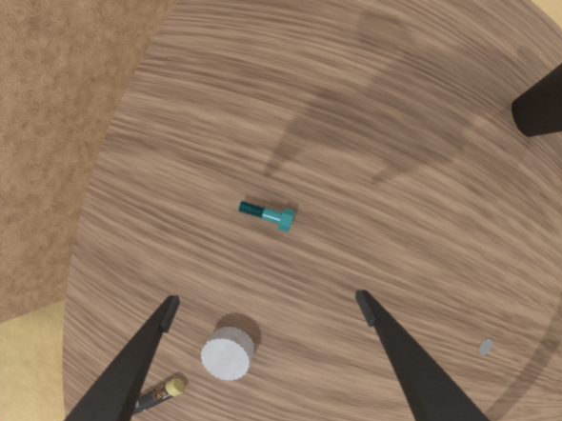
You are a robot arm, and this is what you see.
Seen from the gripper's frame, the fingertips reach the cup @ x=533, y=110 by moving 0.262 m right, 0.127 m up and 0.076 m forward.
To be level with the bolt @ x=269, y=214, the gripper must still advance 0.099 m.
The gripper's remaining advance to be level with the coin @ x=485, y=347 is 0.036 m.
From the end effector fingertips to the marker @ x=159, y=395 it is 0.213 m.
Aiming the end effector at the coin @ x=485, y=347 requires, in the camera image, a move down.
